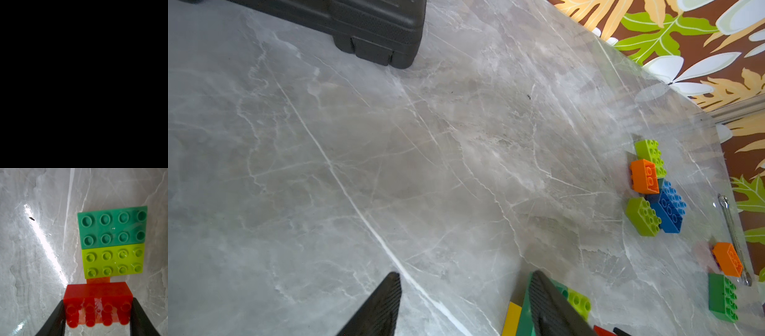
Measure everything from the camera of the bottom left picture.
Left of the end effector or right of it, where's the lime brick at (x=113, y=261)?
Answer:
right
Left of the end effector or right of it, where's the dark green brick at (x=112, y=227)?
Answer:
right
In the direction the gripper is pointing, how far off is the dark green brick at (x=112, y=227) (inches)? Just the number.
Answer:
1.0
